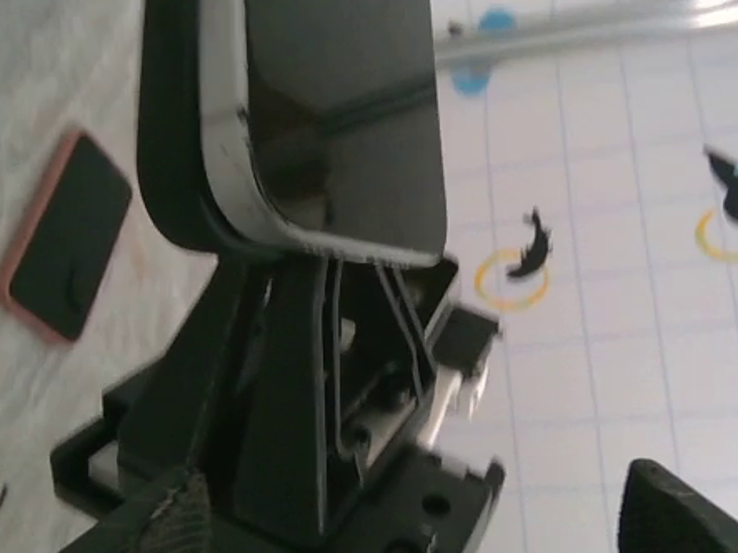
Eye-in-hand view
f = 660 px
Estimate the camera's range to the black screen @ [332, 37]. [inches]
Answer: Roughly 4.3 in.
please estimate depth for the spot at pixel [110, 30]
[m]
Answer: Roughly 0.541 m.
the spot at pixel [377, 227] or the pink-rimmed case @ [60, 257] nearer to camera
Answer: The spot at pixel [377, 227].
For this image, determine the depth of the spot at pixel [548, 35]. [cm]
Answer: Roughly 74.9 cm.
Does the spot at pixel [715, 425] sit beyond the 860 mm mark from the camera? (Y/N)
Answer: N.
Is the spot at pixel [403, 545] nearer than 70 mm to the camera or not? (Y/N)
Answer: N.
